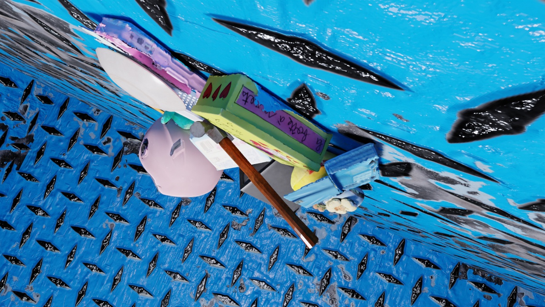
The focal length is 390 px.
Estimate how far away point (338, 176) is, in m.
0.729
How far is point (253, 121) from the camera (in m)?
0.635
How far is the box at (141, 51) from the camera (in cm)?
67.8
